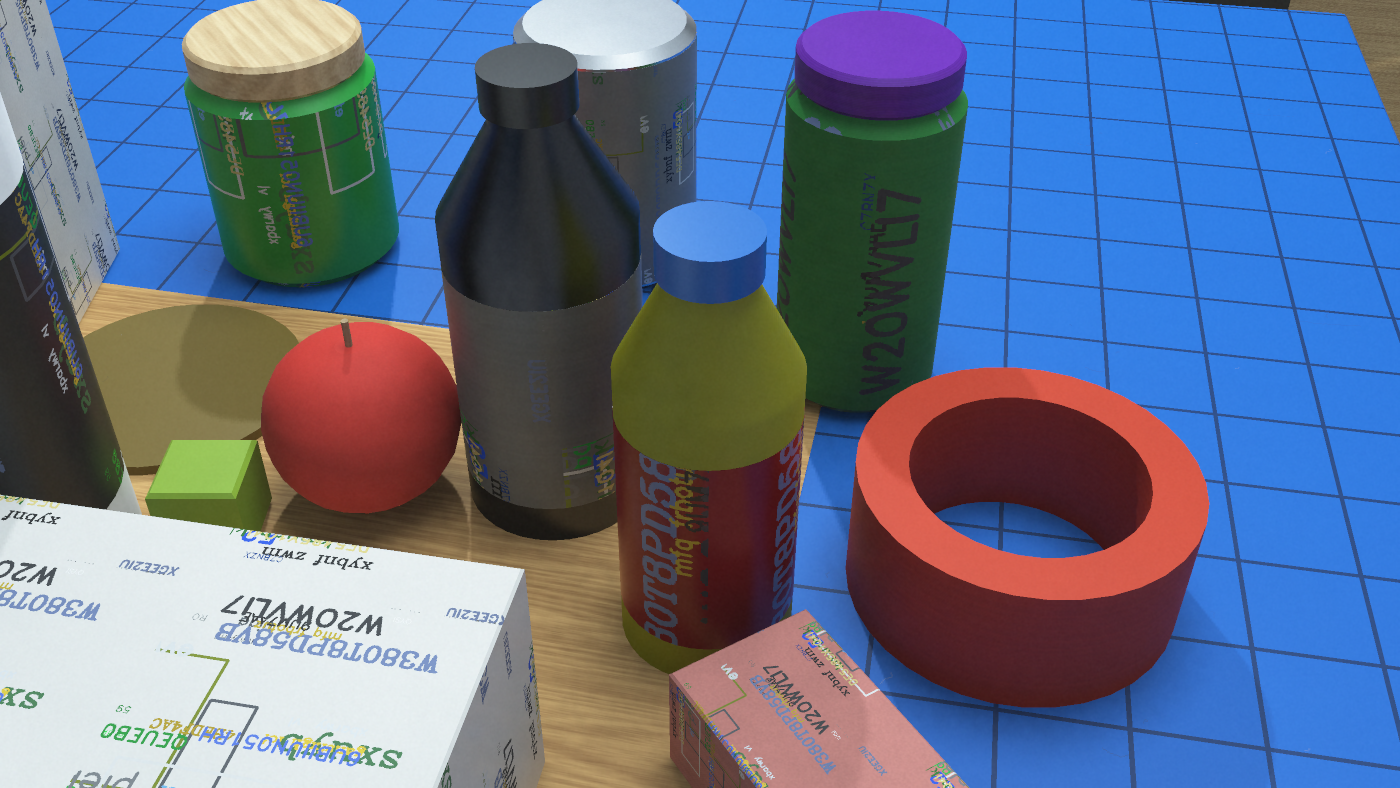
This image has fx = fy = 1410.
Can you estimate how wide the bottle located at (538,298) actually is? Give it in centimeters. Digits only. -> 6.1
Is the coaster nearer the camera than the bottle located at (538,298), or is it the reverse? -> bottle
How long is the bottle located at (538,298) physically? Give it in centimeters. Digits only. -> 16.9
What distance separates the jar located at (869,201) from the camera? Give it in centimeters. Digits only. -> 47.8
